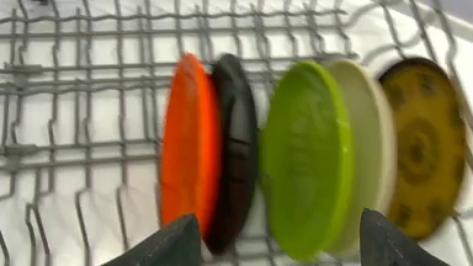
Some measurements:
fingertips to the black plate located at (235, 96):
0.163 m
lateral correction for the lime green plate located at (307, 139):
right
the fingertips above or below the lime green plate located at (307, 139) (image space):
below
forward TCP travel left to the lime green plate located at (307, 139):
0.159 m
